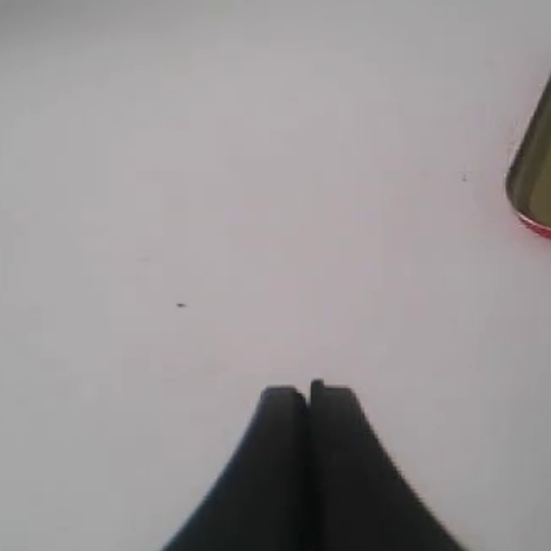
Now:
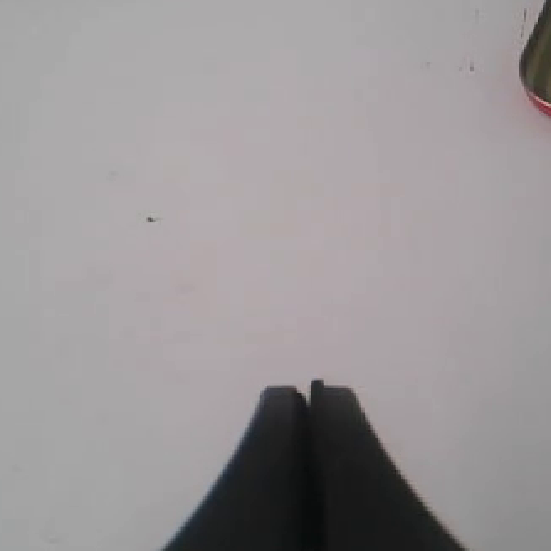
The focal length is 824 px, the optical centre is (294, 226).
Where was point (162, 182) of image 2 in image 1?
[184, 274]
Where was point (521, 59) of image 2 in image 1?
[508, 174]
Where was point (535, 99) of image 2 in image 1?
[517, 214]
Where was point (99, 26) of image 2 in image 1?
[129, 120]
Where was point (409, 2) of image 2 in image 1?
[408, 113]
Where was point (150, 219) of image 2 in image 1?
[173, 309]
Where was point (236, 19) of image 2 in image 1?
[252, 120]
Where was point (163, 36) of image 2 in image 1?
[187, 133]
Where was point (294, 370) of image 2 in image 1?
hidden
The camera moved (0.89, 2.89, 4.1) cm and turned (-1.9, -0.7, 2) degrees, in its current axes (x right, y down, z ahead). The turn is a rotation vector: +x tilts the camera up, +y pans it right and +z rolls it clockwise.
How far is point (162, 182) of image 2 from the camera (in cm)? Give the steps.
Match in image 1: (184, 274)
Lens distortion: small
Without the rotation = (184, 274) rotated by (1.9, 0.7, -2) degrees = (196, 250)
Parallax in y = 250 - 182 = 68 px
Pixels from centre = 250 - 226 = 24 px
Depth = (focal length · move down - pixels from centre · move ahead) / parallax = (824 · 2.89 - 24 · 4.1) / 68 = (2381.36 - 98.4) / 68 = 2282.96 / 68 = 33.6 cm
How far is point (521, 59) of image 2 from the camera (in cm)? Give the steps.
Match in image 1: (508, 174)
Lens distortion: small
Without the rotation = (508, 174) rotated by (1.9, 0.7, -2) degrees = (517, 139)
Parallax in y = 139 - 59 = 80 px
Pixels from centre = 139 - 226 = -87 px
Depth = (focal length · move down - pixels from centre · move ahead) / parallax = (824 · 2.89 - (-87) · 4.1) / 80 = (2381.36 - (-356.7)) / 80 = 2738.06 / 80 = 34.2 cm
